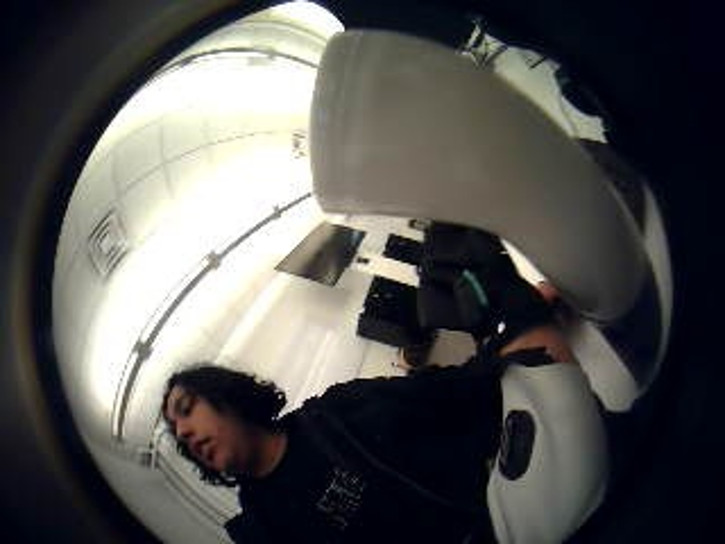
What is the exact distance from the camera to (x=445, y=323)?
321 millimetres
